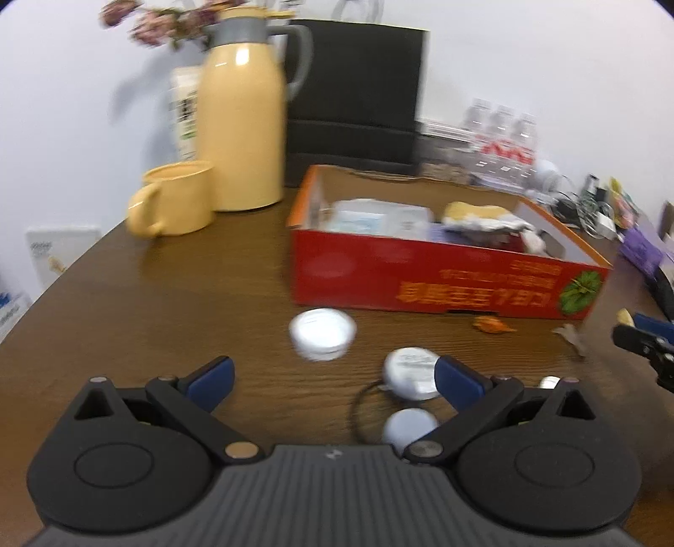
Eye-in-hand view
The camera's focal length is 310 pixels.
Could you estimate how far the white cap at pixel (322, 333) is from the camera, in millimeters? I'd say 216 millimeters.
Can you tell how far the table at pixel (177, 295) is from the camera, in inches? 10.4 inches.
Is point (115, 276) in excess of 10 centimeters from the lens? Yes
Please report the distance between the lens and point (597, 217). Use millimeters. 606 millimeters from the camera.
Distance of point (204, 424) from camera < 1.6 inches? No
